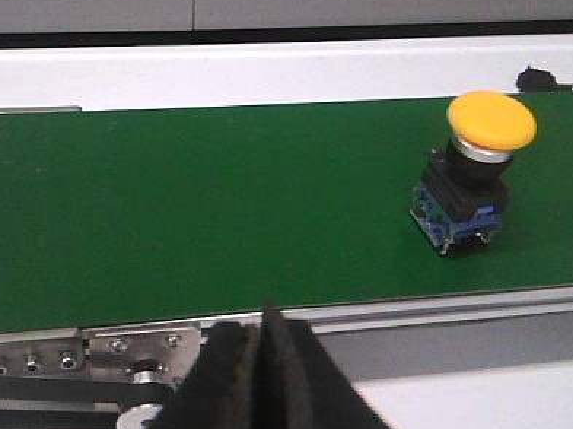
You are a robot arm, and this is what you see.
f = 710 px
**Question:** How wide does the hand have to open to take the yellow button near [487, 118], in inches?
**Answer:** About 1.5in across.

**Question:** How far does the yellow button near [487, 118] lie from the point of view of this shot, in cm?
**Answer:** That's 31.6cm.

